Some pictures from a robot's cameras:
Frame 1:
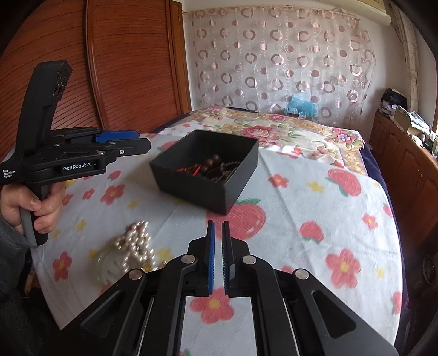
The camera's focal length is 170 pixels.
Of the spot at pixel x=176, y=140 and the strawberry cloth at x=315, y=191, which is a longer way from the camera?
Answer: spot at pixel x=176, y=140
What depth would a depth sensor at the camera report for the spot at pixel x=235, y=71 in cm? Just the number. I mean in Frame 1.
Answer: 173
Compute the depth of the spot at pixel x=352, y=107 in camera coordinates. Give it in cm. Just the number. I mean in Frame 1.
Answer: 131
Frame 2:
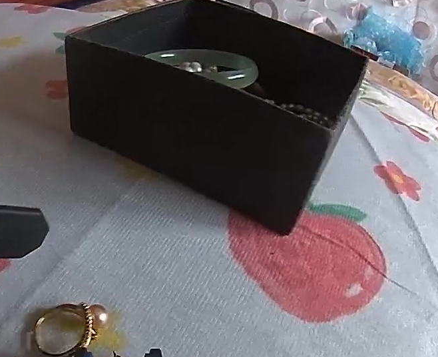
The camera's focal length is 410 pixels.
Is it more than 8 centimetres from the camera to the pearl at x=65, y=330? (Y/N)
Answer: Y.
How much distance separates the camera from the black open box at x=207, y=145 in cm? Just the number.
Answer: 18
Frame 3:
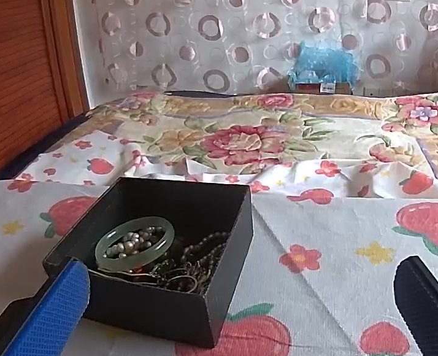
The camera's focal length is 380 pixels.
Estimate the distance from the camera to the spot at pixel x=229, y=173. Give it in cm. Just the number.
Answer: 102
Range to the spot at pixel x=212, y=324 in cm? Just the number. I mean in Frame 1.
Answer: 12
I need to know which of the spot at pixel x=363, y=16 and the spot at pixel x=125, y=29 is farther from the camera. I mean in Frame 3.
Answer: spot at pixel x=125, y=29
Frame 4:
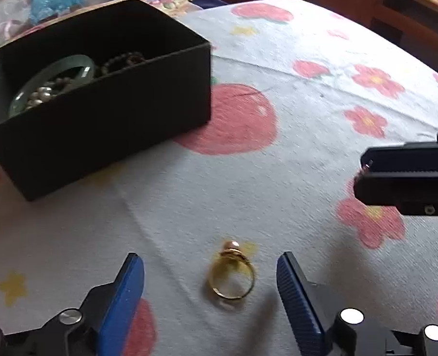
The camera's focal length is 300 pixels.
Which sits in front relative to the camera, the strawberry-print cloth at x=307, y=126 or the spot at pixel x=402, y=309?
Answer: spot at pixel x=402, y=309
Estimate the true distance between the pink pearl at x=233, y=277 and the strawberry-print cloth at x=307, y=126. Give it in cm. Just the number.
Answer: 11
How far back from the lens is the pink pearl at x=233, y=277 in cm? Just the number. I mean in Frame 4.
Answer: 13
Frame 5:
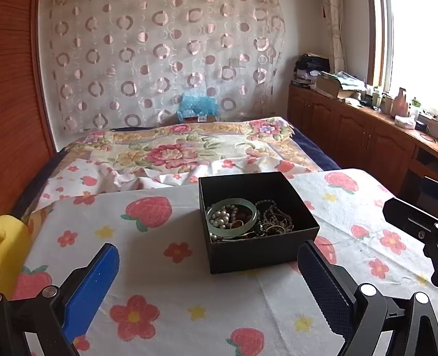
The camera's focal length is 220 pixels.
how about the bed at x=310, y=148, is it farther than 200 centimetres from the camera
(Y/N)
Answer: N.
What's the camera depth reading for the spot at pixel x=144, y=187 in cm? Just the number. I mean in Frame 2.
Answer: 19
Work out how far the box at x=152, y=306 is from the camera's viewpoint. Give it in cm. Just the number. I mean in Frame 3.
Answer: 23
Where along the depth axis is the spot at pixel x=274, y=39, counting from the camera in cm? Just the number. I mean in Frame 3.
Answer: 201
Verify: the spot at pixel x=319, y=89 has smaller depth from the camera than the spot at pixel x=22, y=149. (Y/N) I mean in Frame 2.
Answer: N.
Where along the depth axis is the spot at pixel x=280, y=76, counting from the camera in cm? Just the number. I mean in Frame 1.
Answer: 157
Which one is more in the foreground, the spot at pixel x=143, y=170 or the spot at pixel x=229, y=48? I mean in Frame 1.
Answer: spot at pixel x=143, y=170
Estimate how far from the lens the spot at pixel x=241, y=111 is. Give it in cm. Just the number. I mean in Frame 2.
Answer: 16
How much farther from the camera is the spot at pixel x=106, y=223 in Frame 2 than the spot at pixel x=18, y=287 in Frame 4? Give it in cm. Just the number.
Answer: 5
